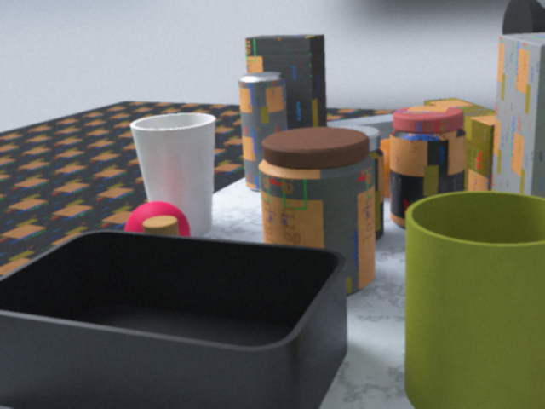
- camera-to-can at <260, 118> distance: 0.744 m
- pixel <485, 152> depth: 0.652 m
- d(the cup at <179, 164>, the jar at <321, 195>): 0.188 m
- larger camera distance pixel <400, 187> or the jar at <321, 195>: pixel <400, 187>
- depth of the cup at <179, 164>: 0.609 m
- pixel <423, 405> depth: 0.358 m
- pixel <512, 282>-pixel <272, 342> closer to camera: pixel <512, 282>
